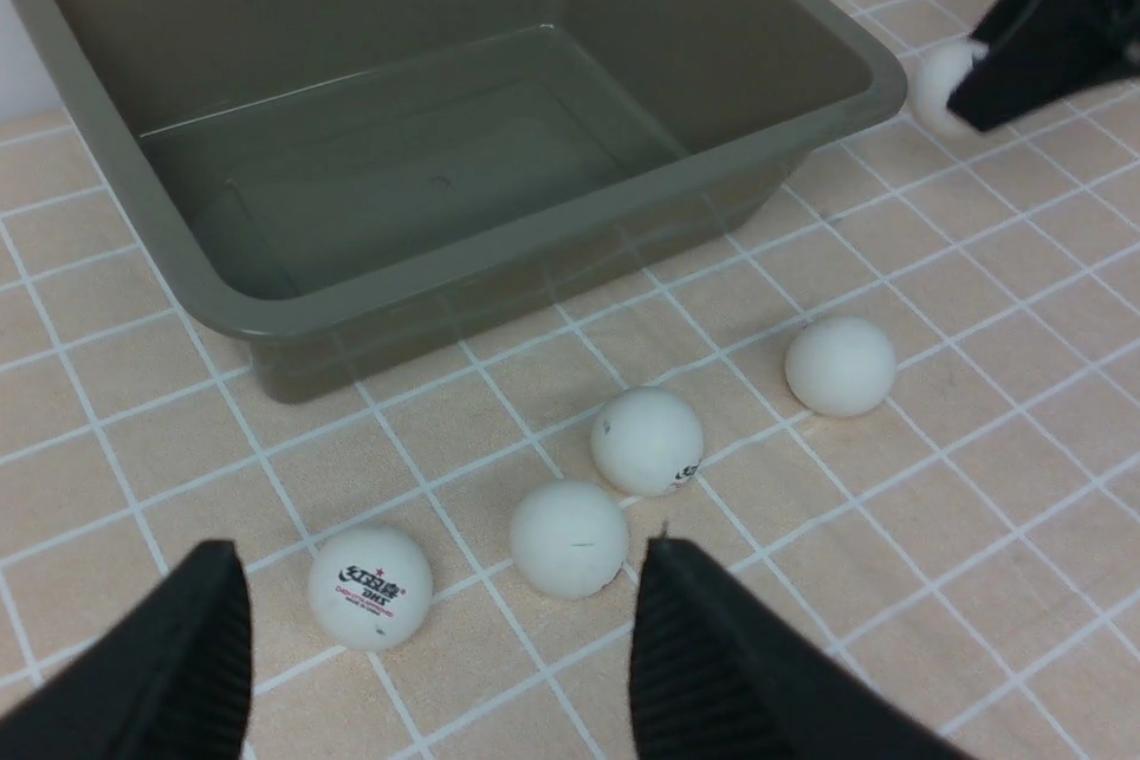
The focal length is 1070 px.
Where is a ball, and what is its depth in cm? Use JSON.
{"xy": [368, 575], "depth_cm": 31.7}
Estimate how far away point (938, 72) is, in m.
0.421
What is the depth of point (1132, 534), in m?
0.408
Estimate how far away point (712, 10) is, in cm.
49.6
